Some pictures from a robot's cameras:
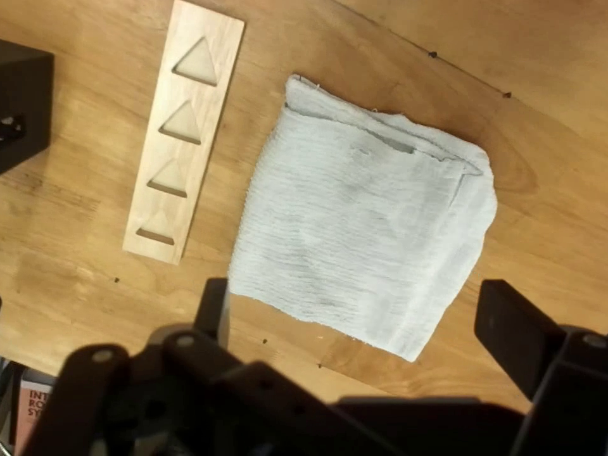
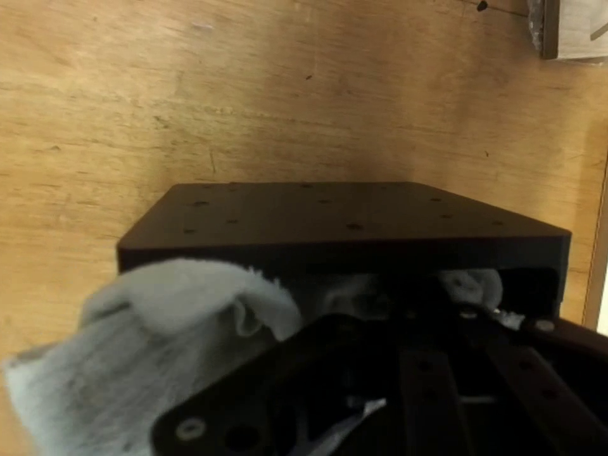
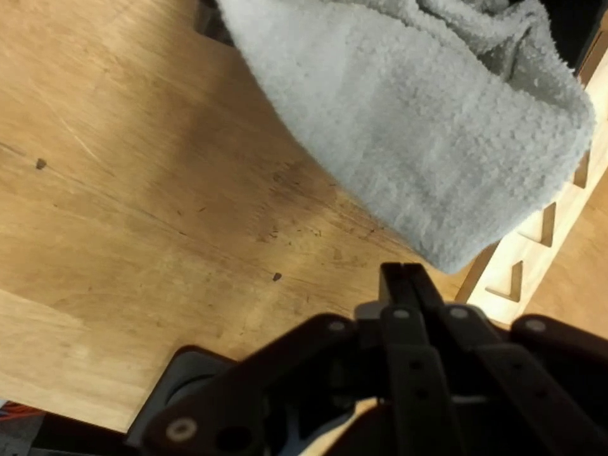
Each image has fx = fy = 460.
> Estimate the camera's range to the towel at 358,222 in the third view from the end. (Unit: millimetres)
Depth: 418 mm.
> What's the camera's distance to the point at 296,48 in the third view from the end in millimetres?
Looks like 357 mm.
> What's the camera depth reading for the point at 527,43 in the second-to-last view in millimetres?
Depth: 261 mm.
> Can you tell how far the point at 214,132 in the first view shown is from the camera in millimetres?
369 mm.
